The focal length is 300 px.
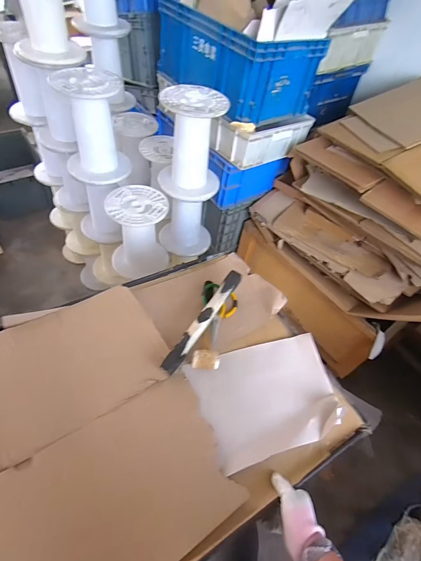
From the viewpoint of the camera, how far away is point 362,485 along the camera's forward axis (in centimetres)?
127.2

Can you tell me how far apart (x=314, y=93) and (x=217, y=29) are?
0.527m

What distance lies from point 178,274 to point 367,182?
2.519 feet

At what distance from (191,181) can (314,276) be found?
72.7 cm

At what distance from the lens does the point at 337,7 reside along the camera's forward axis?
1003 mm

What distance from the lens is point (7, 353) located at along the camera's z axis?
685 mm

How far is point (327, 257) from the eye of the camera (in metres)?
1.317

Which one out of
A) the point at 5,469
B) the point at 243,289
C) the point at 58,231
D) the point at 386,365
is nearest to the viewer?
the point at 5,469

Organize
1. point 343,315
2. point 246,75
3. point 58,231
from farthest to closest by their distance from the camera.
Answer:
point 58,231, point 343,315, point 246,75

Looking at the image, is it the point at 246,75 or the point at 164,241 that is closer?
the point at 246,75

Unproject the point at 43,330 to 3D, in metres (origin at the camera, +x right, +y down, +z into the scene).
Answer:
(-0.405, 0.121, 0.736)

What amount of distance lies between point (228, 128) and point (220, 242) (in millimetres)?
611

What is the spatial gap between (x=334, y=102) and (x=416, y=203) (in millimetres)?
799

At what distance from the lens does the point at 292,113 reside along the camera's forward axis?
130.4 cm

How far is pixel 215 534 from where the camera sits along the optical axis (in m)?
0.526

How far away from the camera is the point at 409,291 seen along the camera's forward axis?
117.2cm

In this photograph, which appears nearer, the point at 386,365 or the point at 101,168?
the point at 101,168

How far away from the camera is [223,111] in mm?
905

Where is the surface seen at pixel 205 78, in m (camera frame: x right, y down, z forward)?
(-0.019, -0.788, 1.200)

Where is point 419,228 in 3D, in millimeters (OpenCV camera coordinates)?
(693, -170, 1009)

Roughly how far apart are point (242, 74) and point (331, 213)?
0.644 meters

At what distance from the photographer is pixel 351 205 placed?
1199mm
